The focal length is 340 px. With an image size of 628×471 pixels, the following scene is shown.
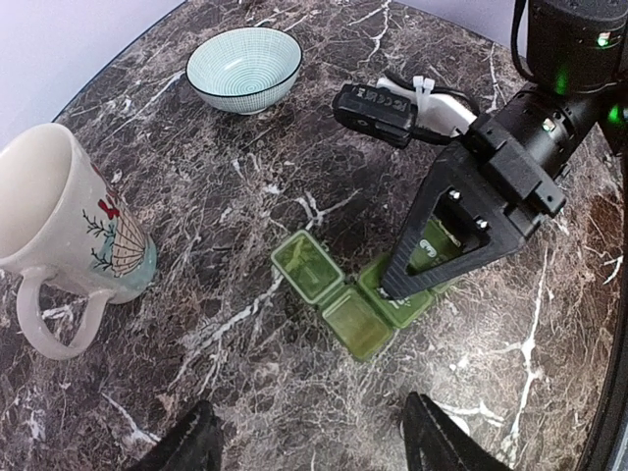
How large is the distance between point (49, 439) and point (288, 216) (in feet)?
1.01

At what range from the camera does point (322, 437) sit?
0.22m

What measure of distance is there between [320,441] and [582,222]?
13.41 inches

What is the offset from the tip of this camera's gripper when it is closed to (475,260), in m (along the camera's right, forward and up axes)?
(0.086, 0.069, 0.042)

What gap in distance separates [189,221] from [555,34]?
11.67 inches

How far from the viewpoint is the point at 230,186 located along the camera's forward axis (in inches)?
11.66

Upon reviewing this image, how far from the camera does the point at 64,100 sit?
1.181 feet

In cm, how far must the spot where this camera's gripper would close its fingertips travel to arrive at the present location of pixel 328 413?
15.3

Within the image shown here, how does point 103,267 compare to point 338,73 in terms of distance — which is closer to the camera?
point 103,267

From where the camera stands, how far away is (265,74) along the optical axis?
0.32m

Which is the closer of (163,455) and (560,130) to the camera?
(163,455)

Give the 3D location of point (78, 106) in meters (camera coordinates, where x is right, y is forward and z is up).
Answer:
(-0.299, 0.349, 0.171)

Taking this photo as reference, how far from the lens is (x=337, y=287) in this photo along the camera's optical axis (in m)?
0.20

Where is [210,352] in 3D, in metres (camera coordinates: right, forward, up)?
(-0.073, 0.241, -0.089)

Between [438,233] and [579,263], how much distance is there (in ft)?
0.72

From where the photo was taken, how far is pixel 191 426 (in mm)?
74

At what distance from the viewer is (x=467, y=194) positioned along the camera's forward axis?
6.30 inches

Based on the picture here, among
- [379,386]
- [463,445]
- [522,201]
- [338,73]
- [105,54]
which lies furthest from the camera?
[105,54]

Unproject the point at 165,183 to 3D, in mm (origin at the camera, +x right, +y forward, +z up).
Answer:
(-133, 299, 50)

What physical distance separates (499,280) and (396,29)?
0.35 m

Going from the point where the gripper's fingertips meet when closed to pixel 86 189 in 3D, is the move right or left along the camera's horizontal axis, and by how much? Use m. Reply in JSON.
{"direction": "left", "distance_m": 0.123}

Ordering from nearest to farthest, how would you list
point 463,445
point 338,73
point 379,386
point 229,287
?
1. point 463,445
2. point 379,386
3. point 229,287
4. point 338,73

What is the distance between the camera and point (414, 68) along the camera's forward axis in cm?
36.0

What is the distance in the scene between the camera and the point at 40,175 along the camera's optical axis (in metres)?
0.18

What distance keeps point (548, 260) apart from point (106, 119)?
0.50 metres

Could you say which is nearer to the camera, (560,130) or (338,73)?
(560,130)

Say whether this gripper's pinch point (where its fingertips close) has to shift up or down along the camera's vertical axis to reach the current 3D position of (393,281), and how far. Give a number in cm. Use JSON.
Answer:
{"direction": "up", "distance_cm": 3.0}
